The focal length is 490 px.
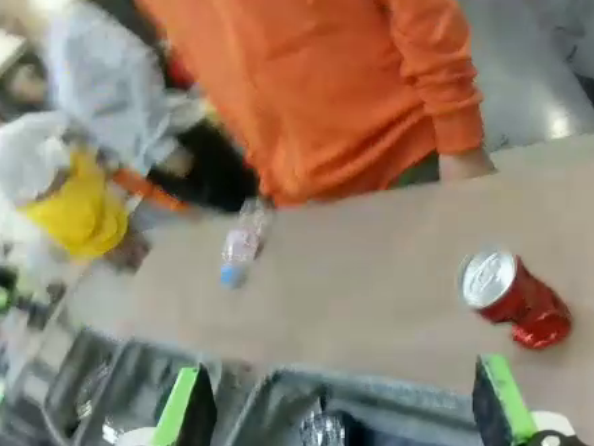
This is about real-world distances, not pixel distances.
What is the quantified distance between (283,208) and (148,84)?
2.045 ft

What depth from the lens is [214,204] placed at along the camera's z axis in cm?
151.0

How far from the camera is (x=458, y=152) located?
2.161ft

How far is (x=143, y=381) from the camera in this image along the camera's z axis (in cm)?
71.9

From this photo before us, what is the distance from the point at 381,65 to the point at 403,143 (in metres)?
0.126

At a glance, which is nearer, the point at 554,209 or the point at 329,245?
the point at 554,209

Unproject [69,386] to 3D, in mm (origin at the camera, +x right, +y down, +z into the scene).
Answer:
(-480, 333, 906)

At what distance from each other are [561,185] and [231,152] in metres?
1.126

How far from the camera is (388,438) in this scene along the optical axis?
1.368 ft

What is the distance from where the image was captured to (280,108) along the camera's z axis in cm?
71.8

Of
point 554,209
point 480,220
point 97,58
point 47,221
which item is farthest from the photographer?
point 47,221

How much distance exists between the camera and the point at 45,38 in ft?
4.095

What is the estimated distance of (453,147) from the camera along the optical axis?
25.84 inches

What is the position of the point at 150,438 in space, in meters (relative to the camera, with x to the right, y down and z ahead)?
(-0.035, 0.050, 0.104)

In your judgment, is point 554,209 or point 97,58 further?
point 97,58

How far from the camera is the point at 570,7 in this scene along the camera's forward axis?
1.007 metres

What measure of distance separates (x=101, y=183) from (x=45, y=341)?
939mm
